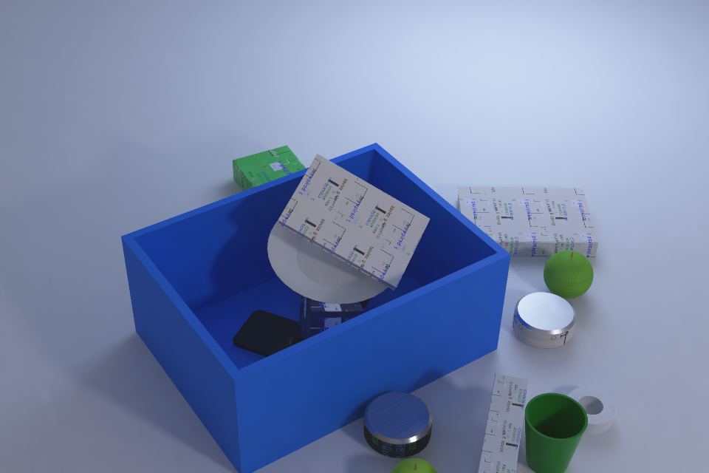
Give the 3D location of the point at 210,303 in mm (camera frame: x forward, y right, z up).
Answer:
(1499, -204, -95)

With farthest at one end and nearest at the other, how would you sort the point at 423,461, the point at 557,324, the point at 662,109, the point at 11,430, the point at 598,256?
the point at 662,109, the point at 598,256, the point at 557,324, the point at 11,430, the point at 423,461

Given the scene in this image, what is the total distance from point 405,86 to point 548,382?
76.7cm

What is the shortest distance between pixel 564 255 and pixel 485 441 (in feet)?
1.308

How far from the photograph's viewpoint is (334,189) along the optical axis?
4.557 feet

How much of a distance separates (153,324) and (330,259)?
0.247m

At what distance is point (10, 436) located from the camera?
1.313 meters

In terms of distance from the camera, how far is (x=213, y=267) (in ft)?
4.800

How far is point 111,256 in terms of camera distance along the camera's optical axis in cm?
158.5

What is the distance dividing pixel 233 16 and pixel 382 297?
90.8cm

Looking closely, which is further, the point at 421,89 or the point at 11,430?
the point at 421,89

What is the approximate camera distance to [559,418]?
129.1cm

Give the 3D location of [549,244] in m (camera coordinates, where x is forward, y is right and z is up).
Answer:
(1.587, 0.294, -0.013)

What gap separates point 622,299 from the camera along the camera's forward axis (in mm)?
1531

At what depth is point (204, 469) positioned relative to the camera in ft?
4.195

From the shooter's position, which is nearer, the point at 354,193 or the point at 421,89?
the point at 354,193

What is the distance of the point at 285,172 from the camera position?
5.554 ft
